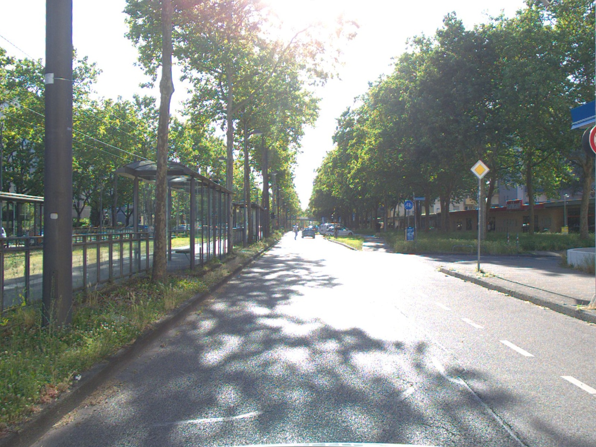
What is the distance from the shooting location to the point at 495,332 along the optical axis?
29.1 feet

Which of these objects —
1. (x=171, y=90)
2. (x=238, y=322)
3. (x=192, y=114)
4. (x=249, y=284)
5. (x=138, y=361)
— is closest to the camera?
(x=138, y=361)

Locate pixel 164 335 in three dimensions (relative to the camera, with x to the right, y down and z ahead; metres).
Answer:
(-1.83, 1.46, 8.33)

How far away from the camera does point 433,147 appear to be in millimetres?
43101

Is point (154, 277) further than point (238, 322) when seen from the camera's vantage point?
Yes

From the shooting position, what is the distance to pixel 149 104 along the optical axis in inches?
2411

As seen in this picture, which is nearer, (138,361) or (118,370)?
(118,370)

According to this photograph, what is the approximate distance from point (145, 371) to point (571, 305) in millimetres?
7979

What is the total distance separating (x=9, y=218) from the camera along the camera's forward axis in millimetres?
31806

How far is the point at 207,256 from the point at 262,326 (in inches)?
333

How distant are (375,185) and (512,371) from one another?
5232 cm

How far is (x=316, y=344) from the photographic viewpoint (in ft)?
26.0

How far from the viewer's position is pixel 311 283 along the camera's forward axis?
16.0m

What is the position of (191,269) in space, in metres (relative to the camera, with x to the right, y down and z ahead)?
(-2.83, 1.16, 16.01)

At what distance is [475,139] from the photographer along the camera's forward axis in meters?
37.3

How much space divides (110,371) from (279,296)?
7422 millimetres

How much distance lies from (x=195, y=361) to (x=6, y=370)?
2.11 m

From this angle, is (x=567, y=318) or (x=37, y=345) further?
(x=567, y=318)

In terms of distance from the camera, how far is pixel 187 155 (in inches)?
2914

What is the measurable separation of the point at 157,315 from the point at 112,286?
273 centimetres

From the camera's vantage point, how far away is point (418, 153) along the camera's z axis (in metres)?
42.5

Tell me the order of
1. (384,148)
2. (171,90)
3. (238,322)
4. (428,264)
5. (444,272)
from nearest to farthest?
1. (238,322)
2. (171,90)
3. (444,272)
4. (428,264)
5. (384,148)

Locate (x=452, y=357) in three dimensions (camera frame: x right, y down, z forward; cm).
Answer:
(187, 156, 729)
